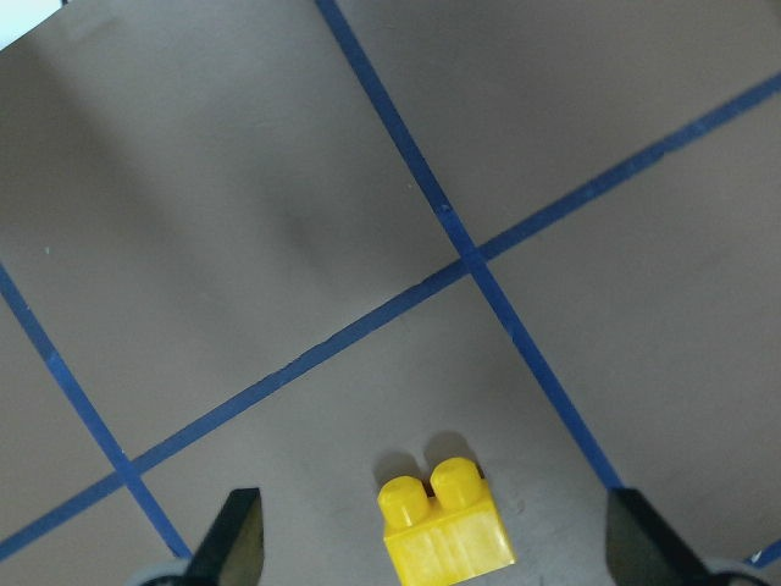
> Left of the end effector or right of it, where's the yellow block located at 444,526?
Easy: right.
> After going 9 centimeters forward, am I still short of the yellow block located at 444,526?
Yes.
